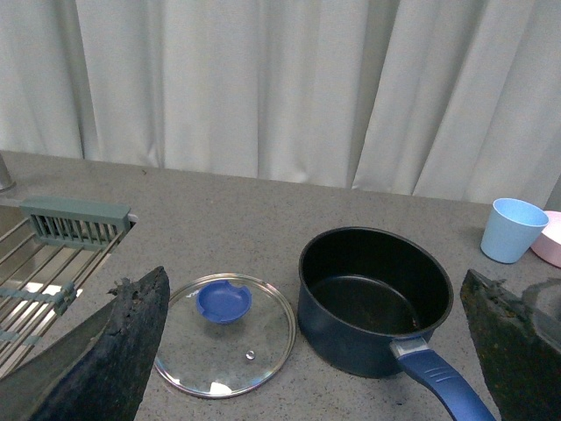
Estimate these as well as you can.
In camera coordinates, the point at <500, 81> has a depth of 57 cm.
Checking the point at <145, 153> against the point at <381, 379>, the one with less depth is the point at <381, 379>.
Of the point at <270, 394> and the point at <434, 101>, the camera is farther from the point at <434, 101>.
The point at <270, 394> and the point at <500, 81> sit about 59 cm from each other.
